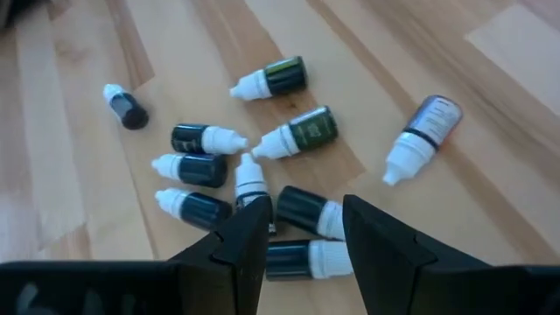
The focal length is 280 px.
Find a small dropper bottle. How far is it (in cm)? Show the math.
Location: (193, 206)
Edge pixels: (186, 222), (197, 192)
Size in pixels = √((197 − 186)² + (222 − 192)²) = 32 px
True size ≈ 1.7 cm
Distance from the camera = focal length × true size / size in pixels = 280 × 1.7 / 32 = 14.9 cm
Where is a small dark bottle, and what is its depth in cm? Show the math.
Location: (131, 113)
Edge pixels: (116, 114), (133, 98)
Size in pixels = √((133 − 116)² + (114 − 98)²) = 23 px
True size ≈ 1.6 cm
Distance from the camera = focal length × true size / size in pixels = 280 × 1.6 / 23 = 19.5 cm
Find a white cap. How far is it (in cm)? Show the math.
Location: (329, 258)
Edge pixels: (326, 241), (332, 275)
Size in pixels = √((332 − 326)² + (275 − 241)²) = 35 px
True size ≈ 1.5 cm
Distance from the camera = focal length × true size / size in pixels = 280 × 1.5 / 35 = 12.0 cm
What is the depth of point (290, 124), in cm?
15.2
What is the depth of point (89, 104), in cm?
23.4
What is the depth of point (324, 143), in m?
0.155
